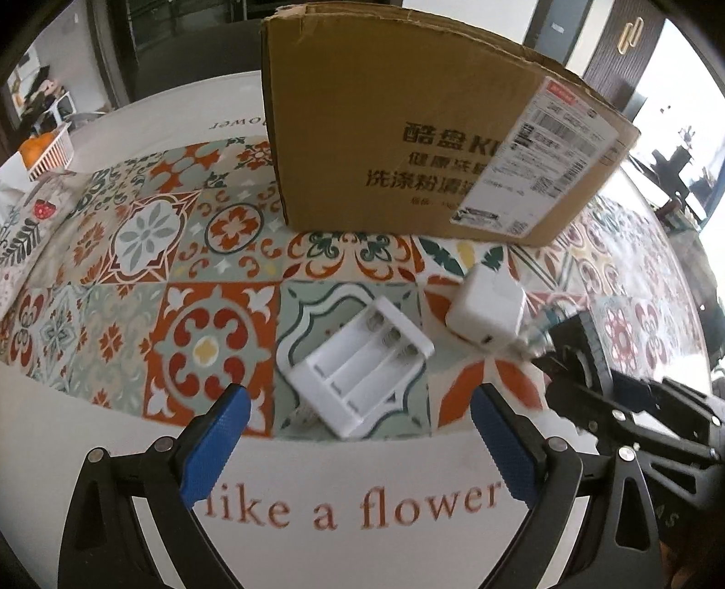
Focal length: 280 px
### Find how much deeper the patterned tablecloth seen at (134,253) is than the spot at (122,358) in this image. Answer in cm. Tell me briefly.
Close to 4.0 centimetres.

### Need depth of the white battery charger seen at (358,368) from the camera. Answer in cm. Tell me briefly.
Maybe 15.5 centimetres.

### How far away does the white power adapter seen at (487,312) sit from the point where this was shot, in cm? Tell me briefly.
The camera is 15.5 centimetres from the white power adapter seen at (487,312).

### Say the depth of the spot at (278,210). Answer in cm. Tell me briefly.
Depth: 21.3 centimetres.

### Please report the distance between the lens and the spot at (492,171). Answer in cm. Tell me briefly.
I'd say 14.7 centimetres.

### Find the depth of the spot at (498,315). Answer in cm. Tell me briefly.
Maybe 15.5 centimetres.

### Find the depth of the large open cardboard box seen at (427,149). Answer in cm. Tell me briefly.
Roughly 13.6 centimetres from the viewpoint.

